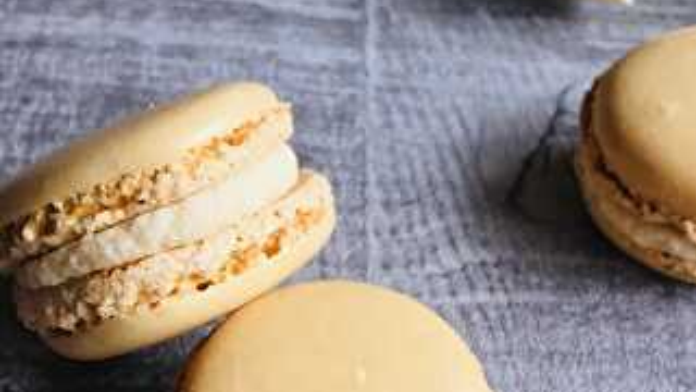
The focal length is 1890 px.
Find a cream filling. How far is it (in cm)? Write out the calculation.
Position in the image: (168, 223)
Edges: (20, 284), (296, 170)
Span in pixels = √((296 - 20)² + (284 - 170)²) = 299 px
Real span ≈ 4.3 cm
Distance from the camera = focal length × real span / span in pixels = 1890 × 4.3 / 299 = 27.2 cm
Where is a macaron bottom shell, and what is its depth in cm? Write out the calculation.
Position in the image: (196, 299)
Edges: (66, 358), (331, 234)
Span in pixels = √((331 - 66)² + (358 - 234)²) = 293 px
Real span ≈ 4.2 cm
Distance from the camera = focal length × real span / span in pixels = 1890 × 4.2 / 293 = 27.1 cm
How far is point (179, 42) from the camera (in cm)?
34.4
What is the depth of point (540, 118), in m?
0.33
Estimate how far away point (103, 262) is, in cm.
26.7
